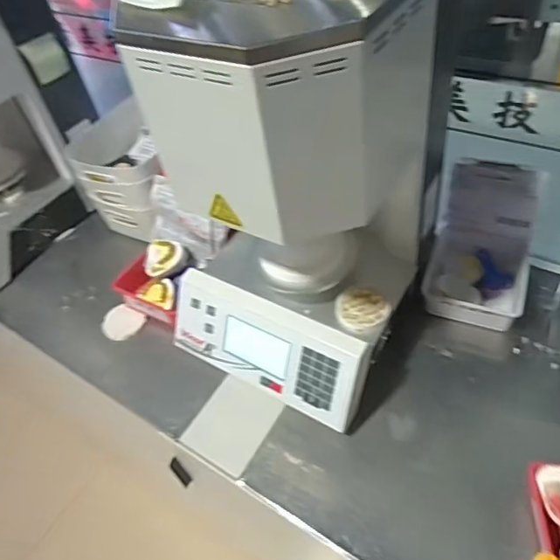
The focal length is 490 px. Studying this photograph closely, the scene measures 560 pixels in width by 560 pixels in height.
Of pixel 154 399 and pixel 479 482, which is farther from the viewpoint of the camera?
pixel 154 399

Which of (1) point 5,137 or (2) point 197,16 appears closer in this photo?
(2) point 197,16

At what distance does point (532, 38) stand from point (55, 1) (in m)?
2.15

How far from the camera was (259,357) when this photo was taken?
772 mm

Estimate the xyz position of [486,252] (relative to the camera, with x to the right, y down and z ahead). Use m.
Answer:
(0.379, -0.051, 0.902)

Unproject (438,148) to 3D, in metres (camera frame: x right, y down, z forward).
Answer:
(0.238, -0.198, 0.726)

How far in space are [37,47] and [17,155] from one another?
259 millimetres

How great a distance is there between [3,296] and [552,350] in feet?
3.52

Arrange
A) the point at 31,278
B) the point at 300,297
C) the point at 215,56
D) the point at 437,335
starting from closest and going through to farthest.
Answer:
the point at 215,56
the point at 300,297
the point at 437,335
the point at 31,278

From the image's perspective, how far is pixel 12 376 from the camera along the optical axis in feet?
6.43

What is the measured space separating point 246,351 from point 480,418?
36.3cm

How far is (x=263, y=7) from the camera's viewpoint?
17.40 inches

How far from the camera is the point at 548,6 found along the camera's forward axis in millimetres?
2132

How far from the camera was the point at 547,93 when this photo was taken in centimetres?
70.8

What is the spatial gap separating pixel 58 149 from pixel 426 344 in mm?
865

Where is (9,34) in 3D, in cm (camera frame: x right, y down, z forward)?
(-50.7, -46.0, 89.4)

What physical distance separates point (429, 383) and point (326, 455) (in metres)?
0.20

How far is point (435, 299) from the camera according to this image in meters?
0.85

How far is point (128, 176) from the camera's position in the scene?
40.76 inches

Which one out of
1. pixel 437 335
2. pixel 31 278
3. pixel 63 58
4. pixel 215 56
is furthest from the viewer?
pixel 31 278

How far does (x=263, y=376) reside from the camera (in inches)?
30.51

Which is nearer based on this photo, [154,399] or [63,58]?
[154,399]

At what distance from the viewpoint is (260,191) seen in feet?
1.66
